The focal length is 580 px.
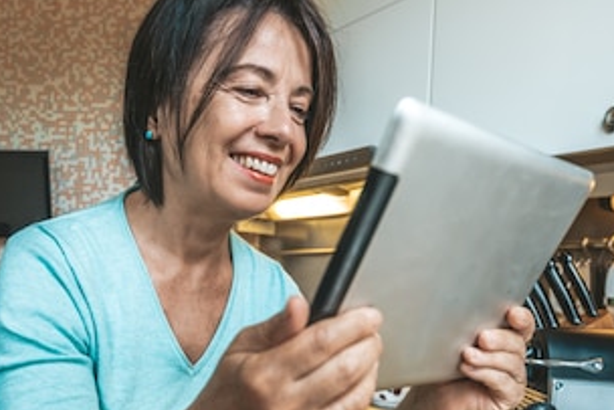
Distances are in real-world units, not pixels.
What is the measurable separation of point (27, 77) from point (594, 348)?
253 centimetres

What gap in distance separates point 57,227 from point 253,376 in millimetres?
432

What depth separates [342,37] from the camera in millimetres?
1776

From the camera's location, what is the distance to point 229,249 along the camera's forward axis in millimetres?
961

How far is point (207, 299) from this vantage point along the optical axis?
871 millimetres

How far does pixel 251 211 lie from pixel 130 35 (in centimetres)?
222

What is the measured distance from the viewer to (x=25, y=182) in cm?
248

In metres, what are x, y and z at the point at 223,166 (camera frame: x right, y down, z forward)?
(-0.11, -0.05, 0.75)

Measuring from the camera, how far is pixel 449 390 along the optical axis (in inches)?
26.7

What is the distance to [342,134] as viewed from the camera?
5.77 feet

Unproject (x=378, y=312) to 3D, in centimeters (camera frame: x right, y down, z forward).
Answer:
(5, 8, 44)

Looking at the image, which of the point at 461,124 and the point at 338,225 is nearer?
the point at 461,124

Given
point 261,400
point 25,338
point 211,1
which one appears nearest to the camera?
point 261,400

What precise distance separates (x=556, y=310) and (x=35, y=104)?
2295 mm

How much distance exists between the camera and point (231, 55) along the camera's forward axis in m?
0.79

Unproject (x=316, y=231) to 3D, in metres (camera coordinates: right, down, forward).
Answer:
(0.03, 0.11, 2.34)

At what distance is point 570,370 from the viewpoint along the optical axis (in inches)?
42.6

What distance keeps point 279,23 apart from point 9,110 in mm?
2244

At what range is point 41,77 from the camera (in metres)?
2.66

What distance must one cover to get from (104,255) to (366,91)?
108 centimetres

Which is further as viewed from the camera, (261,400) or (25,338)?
(25,338)

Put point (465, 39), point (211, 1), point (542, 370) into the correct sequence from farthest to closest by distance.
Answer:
point (465, 39)
point (542, 370)
point (211, 1)
